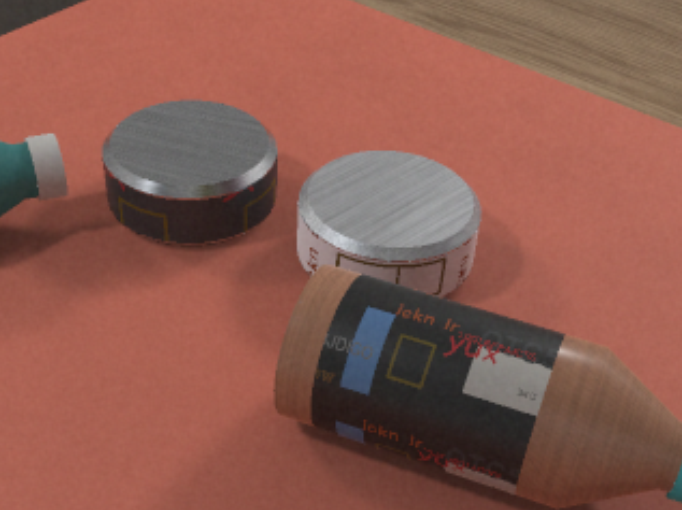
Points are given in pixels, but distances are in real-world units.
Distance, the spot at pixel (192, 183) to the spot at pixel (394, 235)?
around 0.098 meters
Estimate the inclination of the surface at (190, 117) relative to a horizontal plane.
around 0°
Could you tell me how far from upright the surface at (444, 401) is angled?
around 34°
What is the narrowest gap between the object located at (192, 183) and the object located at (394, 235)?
around 0.019 meters
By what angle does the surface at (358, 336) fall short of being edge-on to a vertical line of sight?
around 58°
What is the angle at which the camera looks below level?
around 38°
